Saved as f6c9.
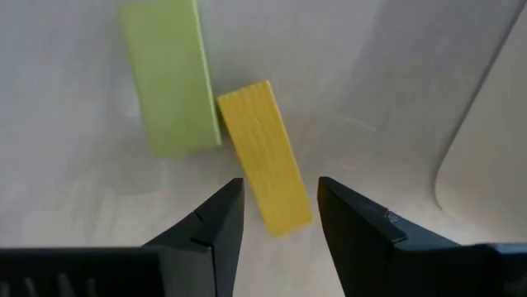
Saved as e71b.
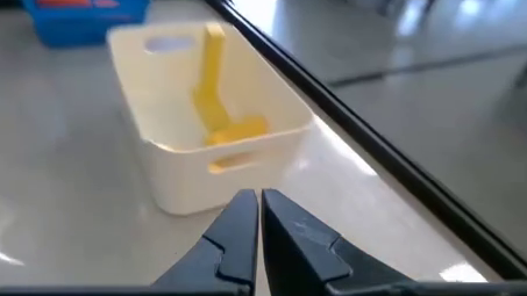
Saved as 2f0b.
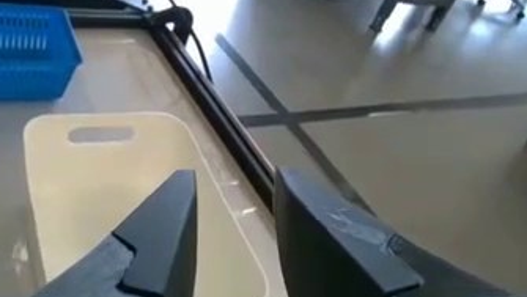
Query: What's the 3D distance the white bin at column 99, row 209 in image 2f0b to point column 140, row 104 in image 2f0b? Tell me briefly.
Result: Best guess: 17.0 cm.
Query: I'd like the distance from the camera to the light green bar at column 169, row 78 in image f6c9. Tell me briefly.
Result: Around 10.5 cm.
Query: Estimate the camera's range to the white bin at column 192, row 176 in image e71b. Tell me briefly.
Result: Roughly 27.8 cm from the viewpoint.
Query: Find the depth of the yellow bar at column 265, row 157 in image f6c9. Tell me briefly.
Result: Depth: 11.2 cm.
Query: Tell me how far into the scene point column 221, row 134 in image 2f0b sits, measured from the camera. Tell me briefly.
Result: About 57.6 cm.
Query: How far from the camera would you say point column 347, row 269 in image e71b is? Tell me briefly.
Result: Maybe 6.5 cm.
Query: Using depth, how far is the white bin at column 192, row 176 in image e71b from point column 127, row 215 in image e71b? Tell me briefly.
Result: Around 7.3 cm, point to point.
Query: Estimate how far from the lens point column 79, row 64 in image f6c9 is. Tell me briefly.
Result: Approximately 11.2 cm.
